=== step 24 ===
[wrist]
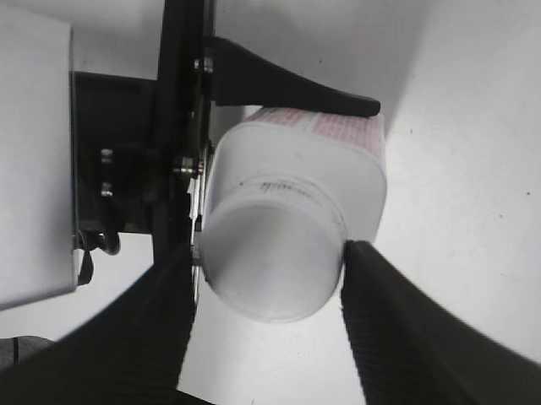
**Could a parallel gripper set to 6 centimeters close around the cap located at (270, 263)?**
yes

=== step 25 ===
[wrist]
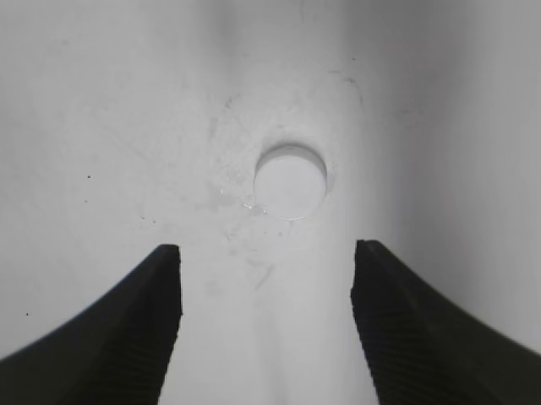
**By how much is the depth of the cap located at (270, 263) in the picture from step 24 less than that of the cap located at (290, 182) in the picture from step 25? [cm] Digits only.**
11.2

